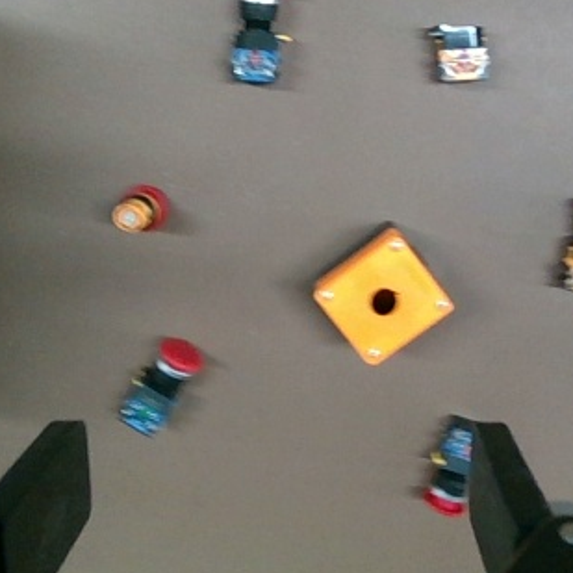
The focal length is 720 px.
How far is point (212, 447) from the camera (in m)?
0.634
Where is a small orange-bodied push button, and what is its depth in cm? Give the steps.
Position in the image: (381, 295)
Opposite edges: (340, 331), (424, 264)
Size in the image = √((424 - 340)² + (331 - 264)²) = 107 px
Physical size ≈ 8.2 cm
Depth = focal length · physical size / size in the image = 720 · 8.2 / 107 = 55.2 cm
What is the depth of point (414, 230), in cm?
59.8
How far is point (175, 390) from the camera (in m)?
0.606
